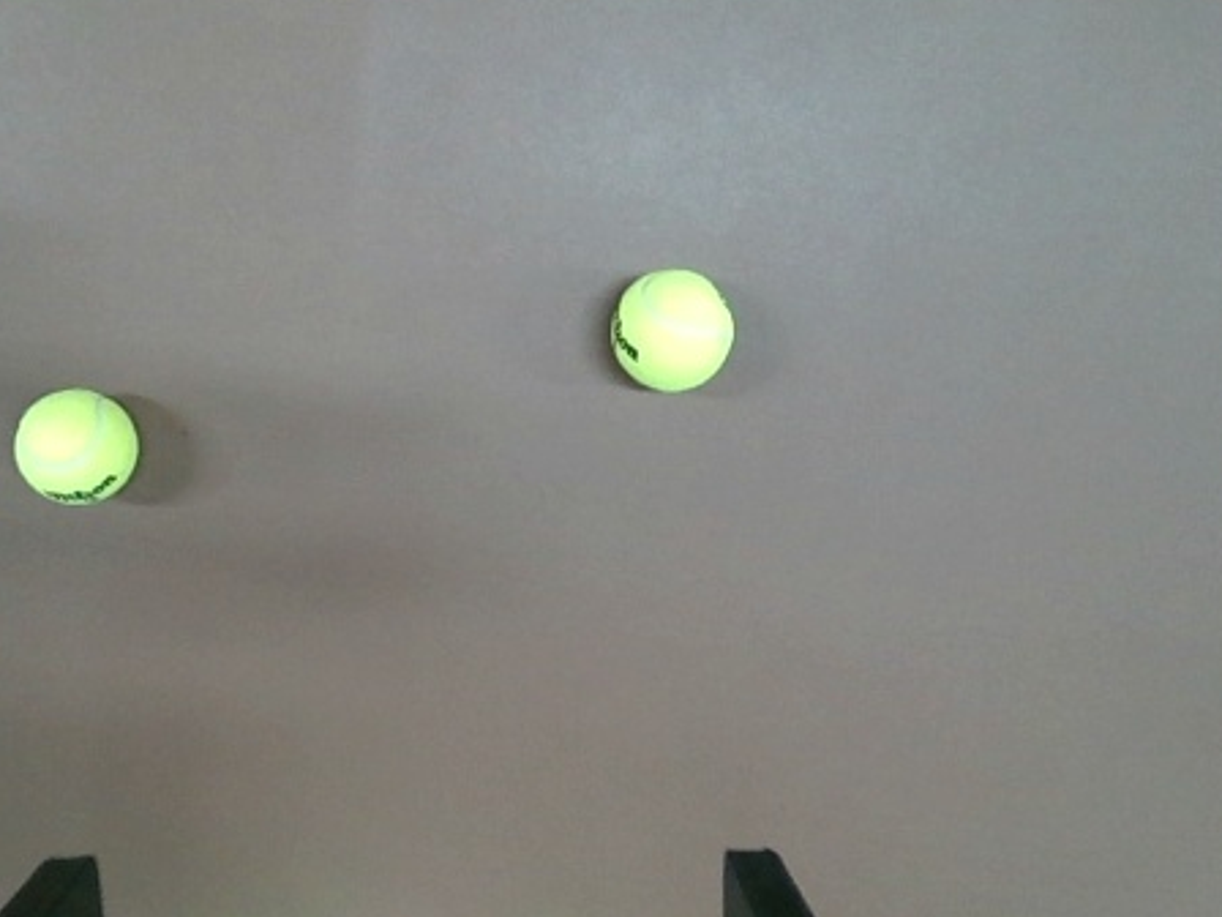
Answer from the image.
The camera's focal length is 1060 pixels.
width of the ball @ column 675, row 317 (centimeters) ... 6.6
